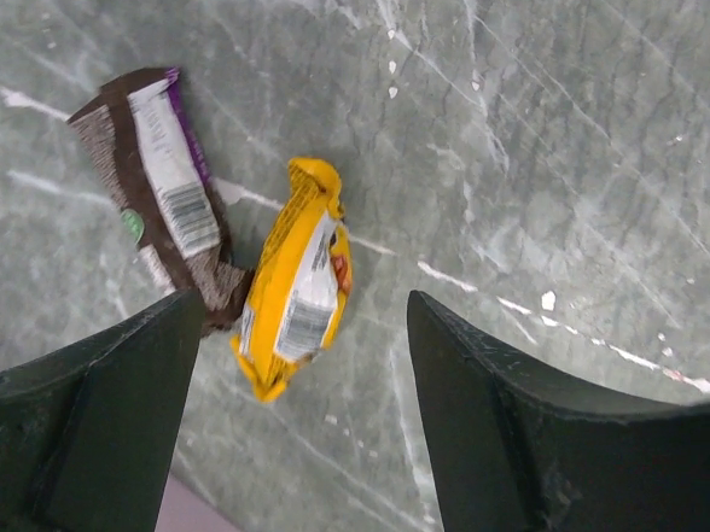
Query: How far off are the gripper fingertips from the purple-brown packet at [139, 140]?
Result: 12.6 centimetres, roughly.
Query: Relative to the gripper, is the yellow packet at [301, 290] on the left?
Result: Yes.
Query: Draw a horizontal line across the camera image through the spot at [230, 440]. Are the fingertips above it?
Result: Yes.
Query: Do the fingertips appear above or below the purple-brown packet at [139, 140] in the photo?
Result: The fingertips appear below the purple-brown packet at [139, 140] in the photo.
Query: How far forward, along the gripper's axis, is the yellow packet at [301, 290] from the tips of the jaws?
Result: 3.3 centimetres more.
